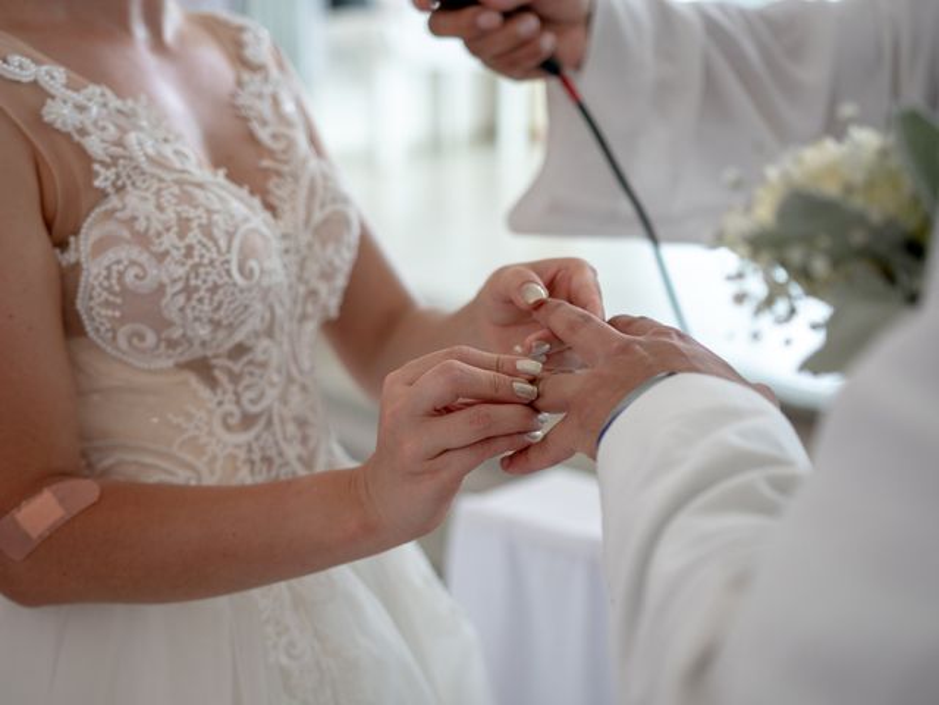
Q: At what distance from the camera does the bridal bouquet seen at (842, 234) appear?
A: around 53.1 in
